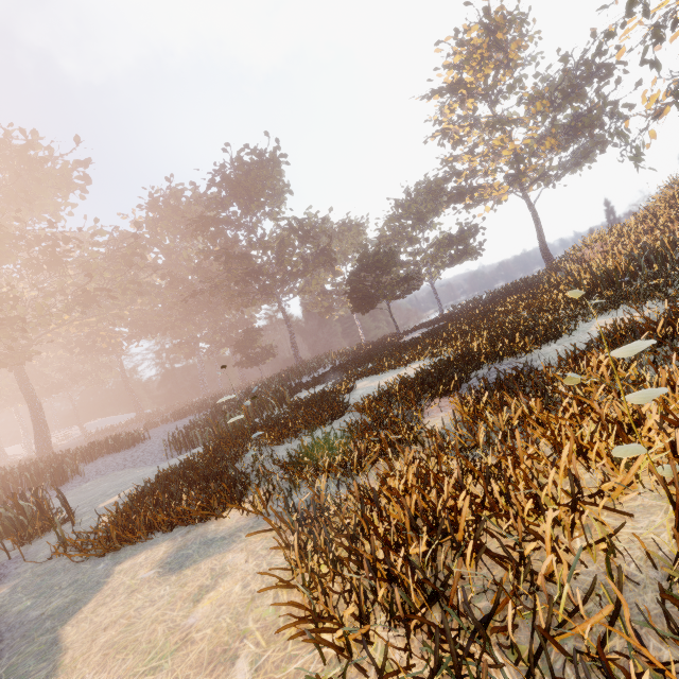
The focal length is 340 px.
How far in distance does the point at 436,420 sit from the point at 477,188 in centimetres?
4351

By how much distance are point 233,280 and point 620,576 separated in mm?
40569

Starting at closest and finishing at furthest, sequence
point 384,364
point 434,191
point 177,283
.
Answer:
point 384,364
point 434,191
point 177,283

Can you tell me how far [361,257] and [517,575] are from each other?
30.6 meters

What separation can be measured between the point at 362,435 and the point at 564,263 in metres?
31.6

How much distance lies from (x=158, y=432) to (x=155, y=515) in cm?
2837

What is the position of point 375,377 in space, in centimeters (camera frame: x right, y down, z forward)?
(144, 152, 1373)

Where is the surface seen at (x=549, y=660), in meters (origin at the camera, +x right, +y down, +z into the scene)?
(0.94, 1.45, 1.53)

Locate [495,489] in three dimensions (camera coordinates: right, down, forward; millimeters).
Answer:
(1307, 1254, 2836)

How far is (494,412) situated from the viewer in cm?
535

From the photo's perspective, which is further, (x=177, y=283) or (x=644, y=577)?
(x=177, y=283)

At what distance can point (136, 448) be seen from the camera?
24453 millimetres

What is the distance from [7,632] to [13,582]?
242 cm

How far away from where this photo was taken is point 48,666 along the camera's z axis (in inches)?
132

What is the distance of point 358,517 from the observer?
3242 mm

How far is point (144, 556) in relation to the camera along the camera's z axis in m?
5.12

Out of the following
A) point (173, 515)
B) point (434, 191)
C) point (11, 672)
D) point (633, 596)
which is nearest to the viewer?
point (633, 596)

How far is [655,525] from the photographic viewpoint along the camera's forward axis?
89.0 inches

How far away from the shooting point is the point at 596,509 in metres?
2.69

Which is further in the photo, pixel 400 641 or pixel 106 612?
pixel 106 612

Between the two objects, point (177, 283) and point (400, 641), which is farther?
point (177, 283)

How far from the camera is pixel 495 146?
39.1m

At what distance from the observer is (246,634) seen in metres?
2.79
